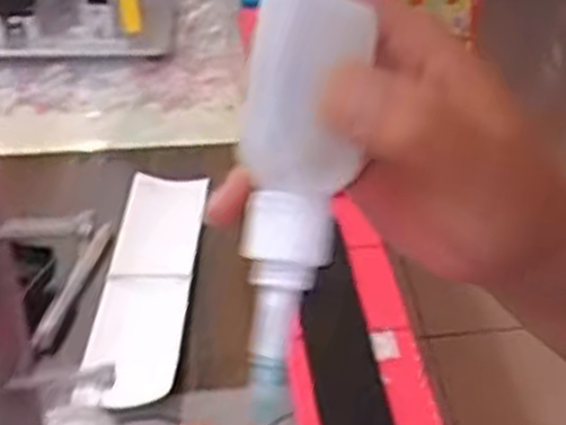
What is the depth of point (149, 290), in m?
0.594
